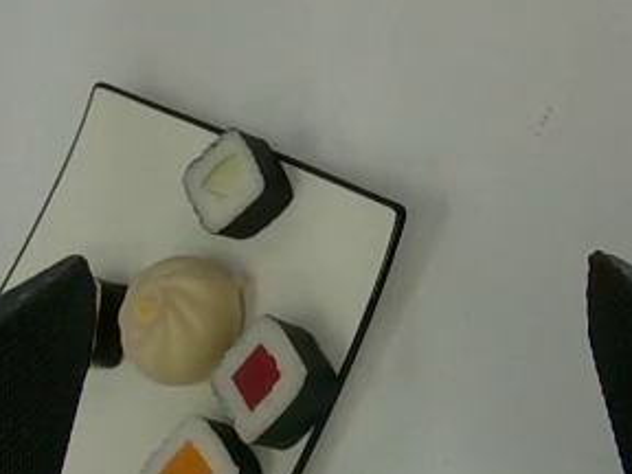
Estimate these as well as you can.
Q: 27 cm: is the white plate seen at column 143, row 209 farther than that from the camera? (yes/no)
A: Yes.
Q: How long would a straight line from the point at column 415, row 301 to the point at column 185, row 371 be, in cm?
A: It comes to 10.7 cm.
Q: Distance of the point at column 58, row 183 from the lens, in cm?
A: Maybe 48.5 cm.
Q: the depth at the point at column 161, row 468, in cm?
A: It's roughly 37.6 cm from the lens.
